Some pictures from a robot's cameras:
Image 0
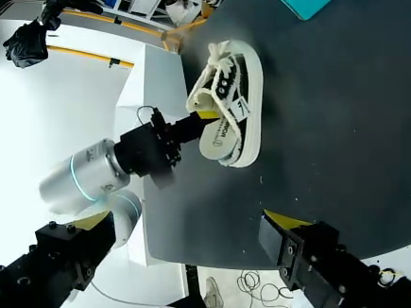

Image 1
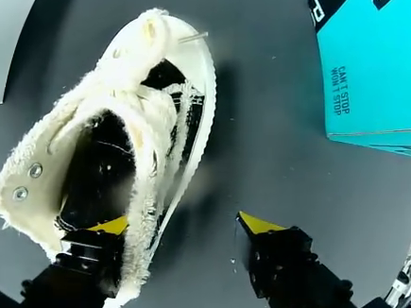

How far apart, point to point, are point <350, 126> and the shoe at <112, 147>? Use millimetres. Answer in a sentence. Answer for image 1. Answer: distance from point <350, 126> to the shoe at <112, 147> is roughly 187 millimetres
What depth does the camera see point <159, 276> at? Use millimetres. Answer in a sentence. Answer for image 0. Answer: The distance from the camera to point <159, 276> is 1533 millimetres.
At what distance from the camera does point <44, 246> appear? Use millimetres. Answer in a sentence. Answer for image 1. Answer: From where the picture was taken, point <44, 246> is about 87 millimetres away.
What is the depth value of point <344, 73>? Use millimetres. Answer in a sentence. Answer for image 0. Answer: Point <344, 73> appears at a camera distance of 218 millimetres.
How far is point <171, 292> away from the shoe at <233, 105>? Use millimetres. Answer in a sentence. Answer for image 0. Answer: Between point <171, 292> and the shoe at <233, 105>, the distance is 1903 millimetres.
